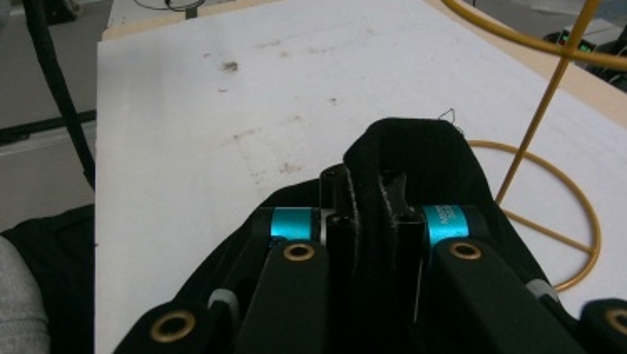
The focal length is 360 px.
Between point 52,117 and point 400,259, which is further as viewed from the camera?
point 52,117

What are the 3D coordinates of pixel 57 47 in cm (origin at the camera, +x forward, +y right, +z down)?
(197.1, -137.3, -69.7)

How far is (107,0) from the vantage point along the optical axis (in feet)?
7.835

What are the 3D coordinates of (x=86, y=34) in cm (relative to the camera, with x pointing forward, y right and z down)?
(206.0, -127.7, -80.4)

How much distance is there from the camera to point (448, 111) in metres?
0.389

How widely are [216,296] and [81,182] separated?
1.421 meters

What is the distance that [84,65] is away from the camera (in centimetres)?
181.2

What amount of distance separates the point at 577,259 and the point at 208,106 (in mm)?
384

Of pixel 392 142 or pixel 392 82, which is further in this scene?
pixel 392 82

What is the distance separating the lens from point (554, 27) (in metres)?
1.866

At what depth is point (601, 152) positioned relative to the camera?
0.333 m

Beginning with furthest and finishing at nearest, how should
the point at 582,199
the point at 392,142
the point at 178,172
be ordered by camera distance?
the point at 178,172
the point at 582,199
the point at 392,142

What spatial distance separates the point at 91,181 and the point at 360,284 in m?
0.625

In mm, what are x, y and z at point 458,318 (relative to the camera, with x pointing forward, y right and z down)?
(59, 24, 23)

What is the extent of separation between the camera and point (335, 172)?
0.111 meters

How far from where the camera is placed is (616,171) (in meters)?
0.316

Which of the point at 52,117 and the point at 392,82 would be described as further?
the point at 52,117

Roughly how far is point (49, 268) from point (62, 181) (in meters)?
1.071

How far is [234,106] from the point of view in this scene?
421mm

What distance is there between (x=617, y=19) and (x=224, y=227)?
248.0 centimetres

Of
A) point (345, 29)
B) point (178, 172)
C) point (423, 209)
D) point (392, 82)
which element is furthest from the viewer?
point (345, 29)

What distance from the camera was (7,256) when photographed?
36.9 centimetres

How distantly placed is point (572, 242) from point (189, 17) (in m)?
0.651
